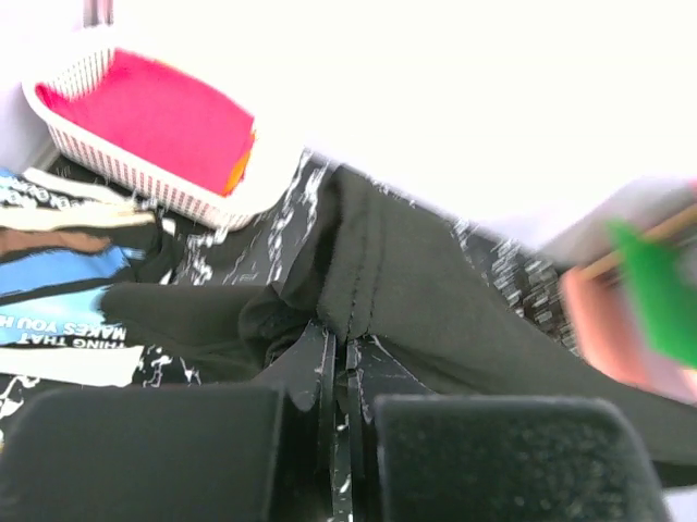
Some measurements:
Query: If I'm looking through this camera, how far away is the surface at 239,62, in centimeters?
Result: 69.8 centimeters.
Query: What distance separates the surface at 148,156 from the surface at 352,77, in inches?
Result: 13.6 inches.
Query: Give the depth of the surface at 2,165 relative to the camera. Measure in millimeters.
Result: 535 millimeters.
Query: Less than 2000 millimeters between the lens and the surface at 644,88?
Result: Yes.
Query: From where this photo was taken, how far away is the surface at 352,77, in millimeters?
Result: 703 millimeters.
